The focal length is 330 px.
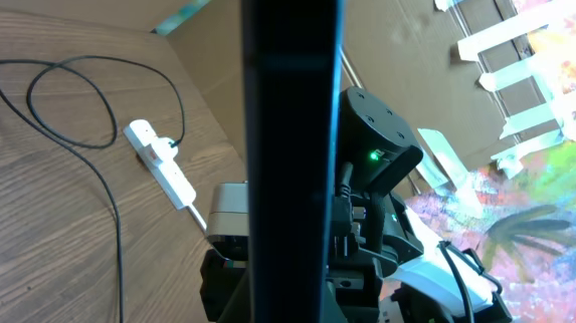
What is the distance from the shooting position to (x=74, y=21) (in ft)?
2.273

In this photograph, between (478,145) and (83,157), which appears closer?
(83,157)

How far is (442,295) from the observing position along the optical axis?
1.171 ft

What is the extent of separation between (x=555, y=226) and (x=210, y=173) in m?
1.017

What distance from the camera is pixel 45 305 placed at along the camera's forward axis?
406 mm

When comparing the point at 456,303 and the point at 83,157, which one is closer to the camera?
the point at 456,303

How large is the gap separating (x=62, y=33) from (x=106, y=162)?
0.938 feet

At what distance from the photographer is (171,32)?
1.014 m

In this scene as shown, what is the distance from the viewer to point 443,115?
0.921 meters

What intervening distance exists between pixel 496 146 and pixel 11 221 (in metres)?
1.078

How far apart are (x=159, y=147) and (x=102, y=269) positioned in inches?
10.04

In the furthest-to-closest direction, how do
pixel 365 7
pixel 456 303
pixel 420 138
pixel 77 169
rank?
pixel 420 138 > pixel 365 7 > pixel 77 169 > pixel 456 303

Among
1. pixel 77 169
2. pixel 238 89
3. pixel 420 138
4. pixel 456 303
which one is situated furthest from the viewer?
pixel 238 89

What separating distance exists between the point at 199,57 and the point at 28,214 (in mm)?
707

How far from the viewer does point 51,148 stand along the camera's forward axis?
1.678ft

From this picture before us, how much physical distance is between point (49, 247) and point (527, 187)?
113.4cm

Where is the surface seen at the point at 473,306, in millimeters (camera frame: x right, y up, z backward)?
(214, -167, -371)

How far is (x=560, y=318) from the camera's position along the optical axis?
1034 mm

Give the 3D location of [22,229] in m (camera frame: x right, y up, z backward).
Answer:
(-0.345, -0.088, -0.423)

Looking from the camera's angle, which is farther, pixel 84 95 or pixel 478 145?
pixel 478 145

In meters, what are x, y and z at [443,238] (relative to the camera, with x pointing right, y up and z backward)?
(0.491, -0.242, -1.021)

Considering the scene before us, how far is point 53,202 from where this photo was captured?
0.476 meters

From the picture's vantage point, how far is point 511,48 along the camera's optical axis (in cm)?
84.2
